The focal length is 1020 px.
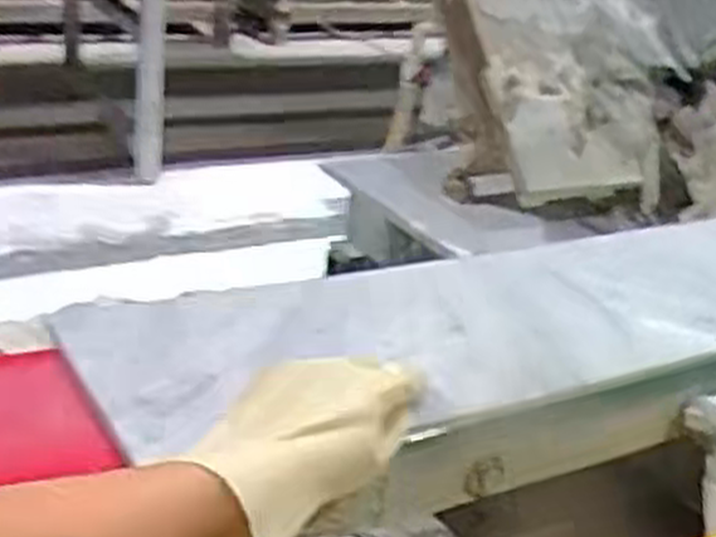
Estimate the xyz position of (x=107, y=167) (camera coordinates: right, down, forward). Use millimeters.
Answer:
(-699, -282, 2879)

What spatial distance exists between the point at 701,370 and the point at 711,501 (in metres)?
0.10

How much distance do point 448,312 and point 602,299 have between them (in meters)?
0.13

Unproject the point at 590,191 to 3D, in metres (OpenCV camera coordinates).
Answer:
(0.253, -0.083, 1.092)

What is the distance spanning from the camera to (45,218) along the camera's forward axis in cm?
272.4

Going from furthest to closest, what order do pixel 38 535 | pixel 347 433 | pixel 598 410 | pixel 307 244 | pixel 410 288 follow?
pixel 307 244 → pixel 410 288 → pixel 598 410 → pixel 347 433 → pixel 38 535

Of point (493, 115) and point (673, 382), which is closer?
point (673, 382)

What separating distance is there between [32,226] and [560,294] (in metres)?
2.19

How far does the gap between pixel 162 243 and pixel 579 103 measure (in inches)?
71.29

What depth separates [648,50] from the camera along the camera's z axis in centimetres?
126.1

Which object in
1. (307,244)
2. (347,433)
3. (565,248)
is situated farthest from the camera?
(307,244)

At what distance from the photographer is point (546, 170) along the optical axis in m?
1.07

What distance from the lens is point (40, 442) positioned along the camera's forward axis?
578 millimetres

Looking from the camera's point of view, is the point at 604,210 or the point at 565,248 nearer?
the point at 565,248

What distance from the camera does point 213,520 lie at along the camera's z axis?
0.45 metres

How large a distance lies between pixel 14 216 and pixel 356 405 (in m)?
2.38

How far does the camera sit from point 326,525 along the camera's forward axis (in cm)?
61.0

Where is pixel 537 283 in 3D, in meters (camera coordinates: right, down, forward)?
(0.142, 0.012, 0.797)

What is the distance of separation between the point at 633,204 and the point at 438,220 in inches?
10.21

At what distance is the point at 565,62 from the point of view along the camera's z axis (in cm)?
112.0

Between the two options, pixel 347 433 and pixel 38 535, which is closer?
pixel 38 535

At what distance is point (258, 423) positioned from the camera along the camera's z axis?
515mm

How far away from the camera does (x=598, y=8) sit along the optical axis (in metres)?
1.21
